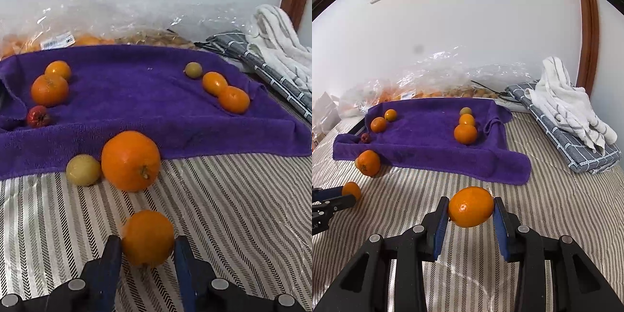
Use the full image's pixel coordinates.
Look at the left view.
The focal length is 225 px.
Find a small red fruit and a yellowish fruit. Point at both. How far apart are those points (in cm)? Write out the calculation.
Small red fruit: pixel (38, 116), depth ≈ 17.4 cm
Yellowish fruit: pixel (83, 170), depth ≈ 14.8 cm
Difference across the image ≈ 7.2 cm
Depth difference = 17.4 - 14.8 = 2.6 cm
Straight-line distance = sqrt(difference across the image^2 + depth difference^2) = sqrt(7.2^2 + 2.6^2) = 7.7 cm
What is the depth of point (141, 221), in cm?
11.7
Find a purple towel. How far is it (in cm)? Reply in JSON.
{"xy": [121, 103], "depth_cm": 22.8}
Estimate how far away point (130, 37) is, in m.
0.335
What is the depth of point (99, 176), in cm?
16.8
